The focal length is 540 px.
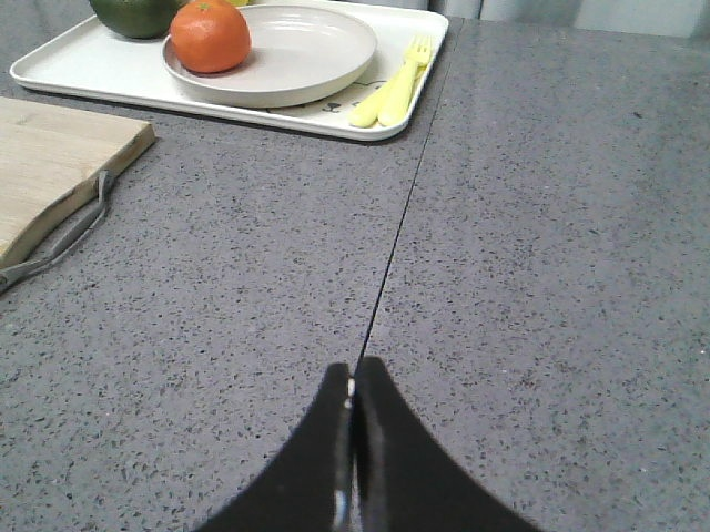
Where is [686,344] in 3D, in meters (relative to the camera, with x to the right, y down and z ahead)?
(0.180, 0.049, 0.297)

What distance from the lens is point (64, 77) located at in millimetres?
523

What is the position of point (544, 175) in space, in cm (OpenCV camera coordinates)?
(14.4, -5.8, 41.2)

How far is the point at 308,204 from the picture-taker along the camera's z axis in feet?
1.262

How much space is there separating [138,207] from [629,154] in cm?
37.4

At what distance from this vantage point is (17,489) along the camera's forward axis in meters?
0.241

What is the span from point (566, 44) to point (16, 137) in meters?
0.529

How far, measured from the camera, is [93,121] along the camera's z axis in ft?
1.431

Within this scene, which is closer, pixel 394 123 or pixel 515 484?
pixel 515 484

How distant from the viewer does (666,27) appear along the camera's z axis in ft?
2.004

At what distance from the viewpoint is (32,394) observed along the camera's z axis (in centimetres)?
27.6

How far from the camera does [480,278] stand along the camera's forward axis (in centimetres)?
33.2

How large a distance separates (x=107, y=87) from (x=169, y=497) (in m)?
0.403

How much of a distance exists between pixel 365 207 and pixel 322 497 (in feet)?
1.053

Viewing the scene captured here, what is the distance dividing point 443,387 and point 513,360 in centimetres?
4.2

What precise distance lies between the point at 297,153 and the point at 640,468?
1.011 feet

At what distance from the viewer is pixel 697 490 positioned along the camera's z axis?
0.784ft

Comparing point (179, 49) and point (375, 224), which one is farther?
point (179, 49)

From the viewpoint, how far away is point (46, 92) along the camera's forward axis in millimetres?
509

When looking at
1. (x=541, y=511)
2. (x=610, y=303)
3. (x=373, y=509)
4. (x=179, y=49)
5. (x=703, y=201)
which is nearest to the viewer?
(x=373, y=509)

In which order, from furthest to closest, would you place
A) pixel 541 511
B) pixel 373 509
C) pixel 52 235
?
pixel 52 235, pixel 541 511, pixel 373 509

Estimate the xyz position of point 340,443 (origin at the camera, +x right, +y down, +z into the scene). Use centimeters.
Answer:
(-0.2, 2.8, 8.1)

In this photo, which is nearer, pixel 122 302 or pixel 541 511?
pixel 541 511
